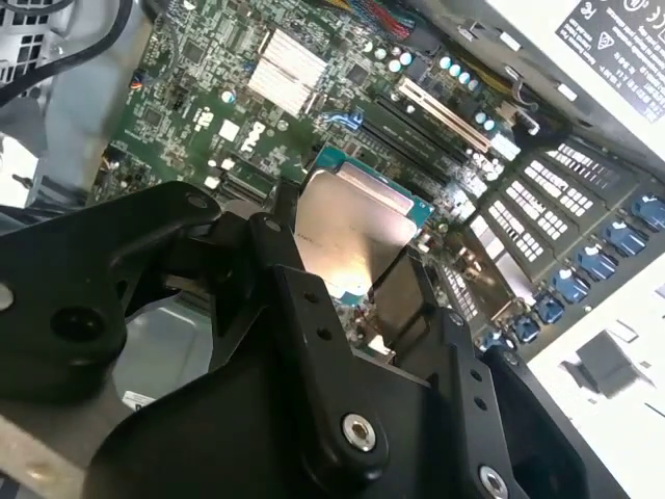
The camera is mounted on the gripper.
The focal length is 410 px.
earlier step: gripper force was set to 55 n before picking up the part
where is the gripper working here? inside an open computer case
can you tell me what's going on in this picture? a black robot gripper is holding a square metal-topped chip with a teal edge above a green circuit board.
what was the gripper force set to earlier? 55 n
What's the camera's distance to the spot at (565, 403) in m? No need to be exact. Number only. 0.53
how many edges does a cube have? 12 edges
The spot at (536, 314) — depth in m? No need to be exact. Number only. 0.27
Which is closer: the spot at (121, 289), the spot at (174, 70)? spot at (121, 289)
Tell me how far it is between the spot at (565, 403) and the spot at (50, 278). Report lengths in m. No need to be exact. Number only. 0.62
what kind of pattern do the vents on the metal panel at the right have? a grid of small holes
